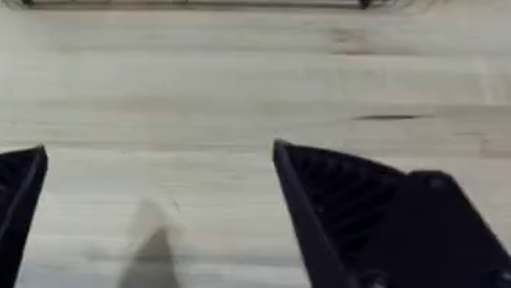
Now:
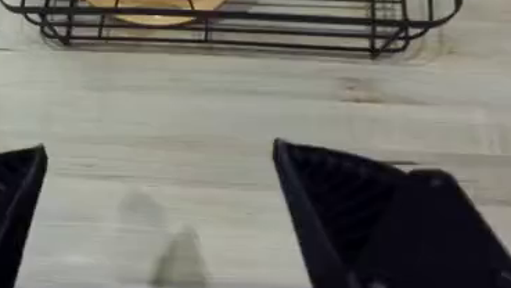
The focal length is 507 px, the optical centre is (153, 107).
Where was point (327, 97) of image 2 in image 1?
[315, 51]
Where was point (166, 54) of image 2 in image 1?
[138, 11]
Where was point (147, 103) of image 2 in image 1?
[118, 62]
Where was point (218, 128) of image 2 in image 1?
[197, 86]
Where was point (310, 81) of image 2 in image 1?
[297, 34]
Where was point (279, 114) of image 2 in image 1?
[263, 70]
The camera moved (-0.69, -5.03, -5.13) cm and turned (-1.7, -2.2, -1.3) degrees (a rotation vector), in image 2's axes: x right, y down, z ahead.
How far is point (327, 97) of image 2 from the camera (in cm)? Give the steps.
Match in image 1: (315, 51)
Lens distortion: small
With the camera's turn undone = (315, 51) rotated by (1.7, 2.2, 1.3) degrees = (339, 39)
Shift in y = 39 - 97 = -58 px
Pixels from centre = 39 - 107 = -68 px
Depth = (focal length * move down - pixels from centre * move ahead) / shift = (507 * (-5.03) - (-68) * (-5.13)) / (-58) = (-2550.21 - 348.84) / (-58) = -2899.05 / (-58) = 50.0 cm
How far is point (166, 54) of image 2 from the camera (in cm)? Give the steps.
Match in image 1: (138, 11)
Lens distortion: small
With the camera's turn undone = (138, 11) rotated by (1.7, 2.2, 1.3) degrees = (160, -5)
Shift in y = -5 - 54 = -59 px
Pixels from centre = -5 - 107 = -112 px
Depth = (focal length * move down - pixels from centre * move ahead) / shift = (507 * (-5.03) - (-112) * (-5.13)) / (-59) = (-2550.21 - 574.56) / (-59) = -3124.77 / (-59) = 53.0 cm
